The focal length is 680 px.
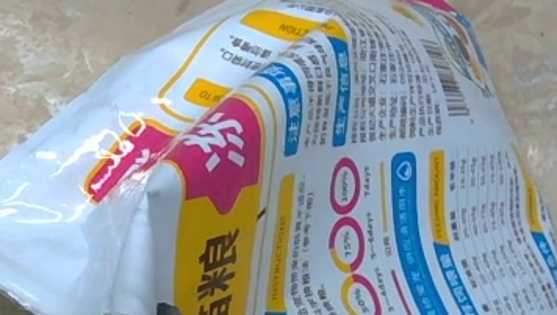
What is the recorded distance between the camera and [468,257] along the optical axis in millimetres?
260

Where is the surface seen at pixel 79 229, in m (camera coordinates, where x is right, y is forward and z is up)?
(-0.045, 0.148, -0.016)

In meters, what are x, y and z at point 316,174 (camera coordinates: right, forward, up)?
(0.010, 0.207, -0.005)

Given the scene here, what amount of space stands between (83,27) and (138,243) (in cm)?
35.7

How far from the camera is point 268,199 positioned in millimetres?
185

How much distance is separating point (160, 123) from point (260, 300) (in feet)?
0.178

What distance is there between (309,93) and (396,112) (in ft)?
0.171

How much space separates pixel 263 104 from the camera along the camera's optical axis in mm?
187

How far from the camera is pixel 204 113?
17.9cm

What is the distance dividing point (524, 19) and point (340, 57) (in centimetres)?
27.8

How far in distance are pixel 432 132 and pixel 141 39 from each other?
0.255 meters

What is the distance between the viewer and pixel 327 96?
0.706 feet

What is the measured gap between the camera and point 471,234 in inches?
10.53

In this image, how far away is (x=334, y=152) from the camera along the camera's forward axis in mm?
216

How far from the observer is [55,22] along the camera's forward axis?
0.463 meters

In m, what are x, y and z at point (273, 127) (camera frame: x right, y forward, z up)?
(-0.002, 0.187, 0.008)

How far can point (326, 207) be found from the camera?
0.210 meters

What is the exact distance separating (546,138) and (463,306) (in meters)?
0.226
